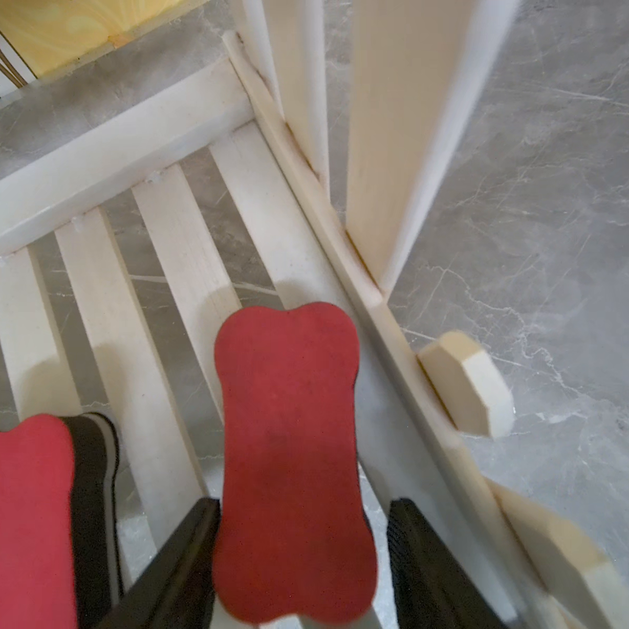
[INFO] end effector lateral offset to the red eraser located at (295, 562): left 0.1 cm
